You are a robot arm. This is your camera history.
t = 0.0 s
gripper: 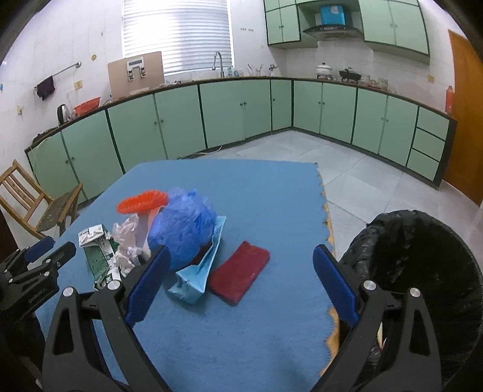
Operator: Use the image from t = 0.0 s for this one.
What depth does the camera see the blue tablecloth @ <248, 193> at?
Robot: ~367 mm
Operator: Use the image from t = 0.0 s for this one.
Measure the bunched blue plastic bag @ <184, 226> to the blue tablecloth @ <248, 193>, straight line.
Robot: ~203 mm
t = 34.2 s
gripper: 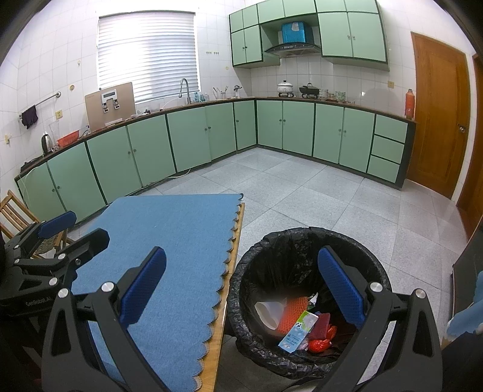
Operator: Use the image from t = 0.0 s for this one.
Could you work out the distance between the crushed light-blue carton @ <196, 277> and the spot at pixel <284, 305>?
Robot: ~103 mm
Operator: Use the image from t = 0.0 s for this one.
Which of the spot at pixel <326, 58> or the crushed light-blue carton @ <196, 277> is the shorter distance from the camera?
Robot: the crushed light-blue carton @ <196, 277>
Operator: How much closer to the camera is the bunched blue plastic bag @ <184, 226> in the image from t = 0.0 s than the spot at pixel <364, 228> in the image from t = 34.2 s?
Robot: 940 mm
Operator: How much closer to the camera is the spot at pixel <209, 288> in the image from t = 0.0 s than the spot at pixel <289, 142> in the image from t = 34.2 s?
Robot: 2144 mm
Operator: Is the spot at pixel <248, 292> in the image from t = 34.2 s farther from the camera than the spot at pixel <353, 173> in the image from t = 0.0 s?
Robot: no
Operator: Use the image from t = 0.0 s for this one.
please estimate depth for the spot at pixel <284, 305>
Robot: ~180 mm
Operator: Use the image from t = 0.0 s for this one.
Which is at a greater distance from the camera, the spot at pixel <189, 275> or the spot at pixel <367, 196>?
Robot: the spot at pixel <367, 196>
